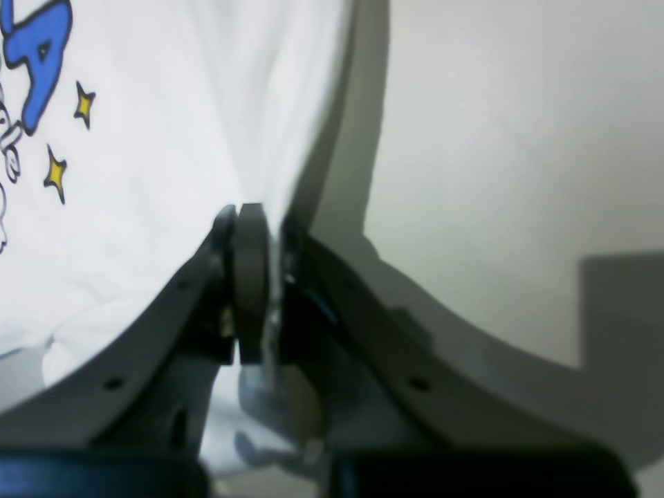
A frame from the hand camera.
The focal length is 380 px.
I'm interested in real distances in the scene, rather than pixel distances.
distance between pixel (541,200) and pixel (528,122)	2 cm
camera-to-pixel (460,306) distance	10 cm
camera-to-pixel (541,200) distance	9 cm
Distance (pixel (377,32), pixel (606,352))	10 cm
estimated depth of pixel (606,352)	9 cm
